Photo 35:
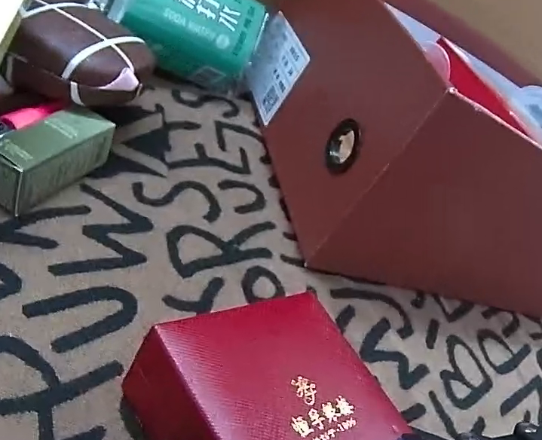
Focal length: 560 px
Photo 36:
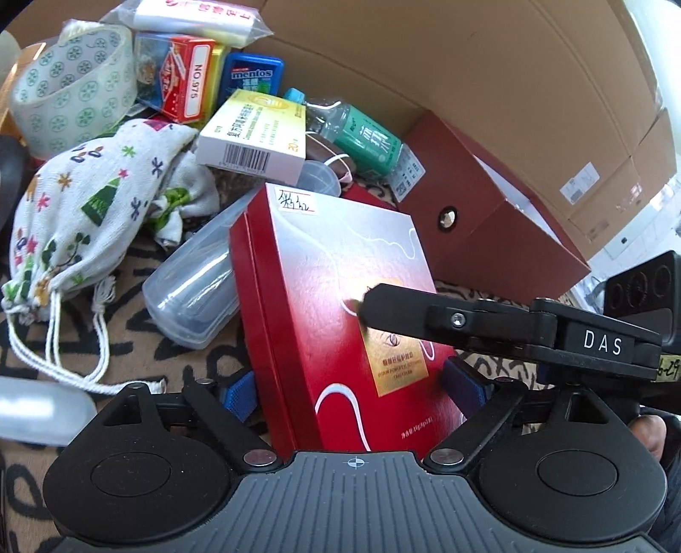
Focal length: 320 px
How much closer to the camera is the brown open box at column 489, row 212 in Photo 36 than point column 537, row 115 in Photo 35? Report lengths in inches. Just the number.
5.8
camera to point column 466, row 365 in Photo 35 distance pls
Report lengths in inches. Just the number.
10.8
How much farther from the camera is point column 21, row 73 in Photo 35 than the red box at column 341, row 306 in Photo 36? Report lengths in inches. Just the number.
4.4
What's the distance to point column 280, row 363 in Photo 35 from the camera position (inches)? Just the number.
6.3
